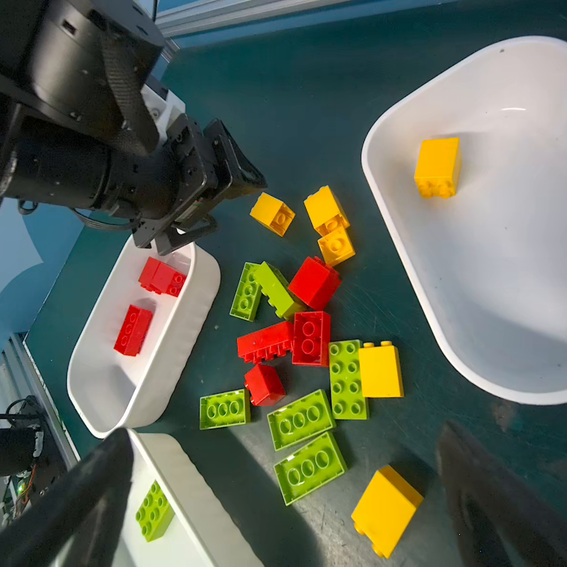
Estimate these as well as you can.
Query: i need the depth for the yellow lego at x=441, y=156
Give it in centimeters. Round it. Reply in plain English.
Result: Along the camera's viewing axis, the yellow lego at x=441, y=156 is 29 cm out.
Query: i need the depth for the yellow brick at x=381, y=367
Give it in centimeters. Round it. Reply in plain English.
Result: Along the camera's viewing axis, the yellow brick at x=381, y=367 is 27 cm out.
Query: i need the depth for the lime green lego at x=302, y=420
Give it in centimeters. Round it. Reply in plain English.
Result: Along the camera's viewing axis, the lime green lego at x=302, y=420 is 30 cm out.
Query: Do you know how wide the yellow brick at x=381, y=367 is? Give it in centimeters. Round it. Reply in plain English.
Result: Edge to edge, the yellow brick at x=381, y=367 spans 3 cm.
